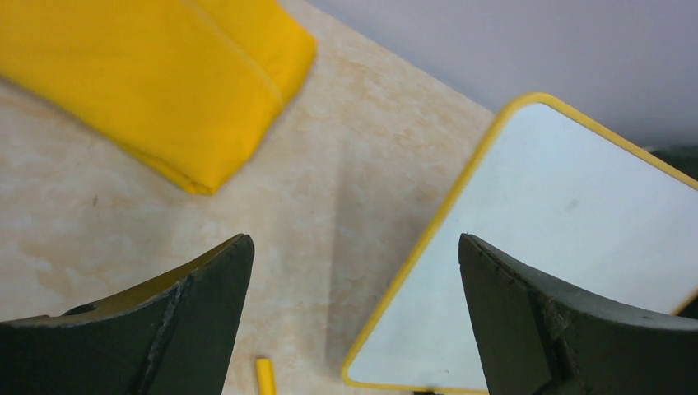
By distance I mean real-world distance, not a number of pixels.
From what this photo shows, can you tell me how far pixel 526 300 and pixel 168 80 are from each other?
339 millimetres

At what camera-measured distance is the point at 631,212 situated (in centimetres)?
28.7

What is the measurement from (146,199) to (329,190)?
0.184 metres

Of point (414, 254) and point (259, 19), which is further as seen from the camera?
point (259, 19)

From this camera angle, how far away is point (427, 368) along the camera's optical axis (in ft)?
1.079

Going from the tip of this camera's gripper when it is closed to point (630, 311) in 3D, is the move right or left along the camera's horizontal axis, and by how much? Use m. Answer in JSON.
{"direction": "right", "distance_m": 0.058}

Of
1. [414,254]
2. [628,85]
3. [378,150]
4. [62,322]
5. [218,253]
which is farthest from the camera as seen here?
[628,85]

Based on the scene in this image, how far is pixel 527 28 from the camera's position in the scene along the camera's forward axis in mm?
550

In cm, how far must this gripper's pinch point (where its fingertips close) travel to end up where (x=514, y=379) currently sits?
7.5

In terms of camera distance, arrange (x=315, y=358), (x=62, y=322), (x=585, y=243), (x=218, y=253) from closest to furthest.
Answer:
1. (x=62, y=322)
2. (x=218, y=253)
3. (x=585, y=243)
4. (x=315, y=358)

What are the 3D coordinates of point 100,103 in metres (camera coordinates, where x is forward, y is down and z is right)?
(0.288, -0.077, -0.209)

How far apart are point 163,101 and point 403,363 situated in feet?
1.038

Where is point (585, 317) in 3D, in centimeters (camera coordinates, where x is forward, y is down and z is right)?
(6.8, 2.3, 4.5)

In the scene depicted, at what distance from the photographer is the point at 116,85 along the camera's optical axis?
296 millimetres

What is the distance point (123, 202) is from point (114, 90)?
9.4 centimetres

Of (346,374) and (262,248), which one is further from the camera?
(262,248)

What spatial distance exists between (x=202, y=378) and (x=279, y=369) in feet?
0.750

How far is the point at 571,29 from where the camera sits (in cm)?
54.4

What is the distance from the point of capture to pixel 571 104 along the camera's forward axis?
67.5cm

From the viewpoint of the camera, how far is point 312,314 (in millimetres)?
340

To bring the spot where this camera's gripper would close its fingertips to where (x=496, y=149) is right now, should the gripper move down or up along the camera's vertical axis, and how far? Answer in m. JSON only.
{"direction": "up", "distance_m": 0.050}

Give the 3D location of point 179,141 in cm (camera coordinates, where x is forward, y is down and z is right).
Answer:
(31.4, -4.9, -15.6)

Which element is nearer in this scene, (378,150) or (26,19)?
(26,19)

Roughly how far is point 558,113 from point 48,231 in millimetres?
365

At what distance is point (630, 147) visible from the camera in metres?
0.250

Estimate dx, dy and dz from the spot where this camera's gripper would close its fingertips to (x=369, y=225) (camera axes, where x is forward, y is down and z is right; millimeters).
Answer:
(270, 13, 17)

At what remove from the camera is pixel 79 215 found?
275mm
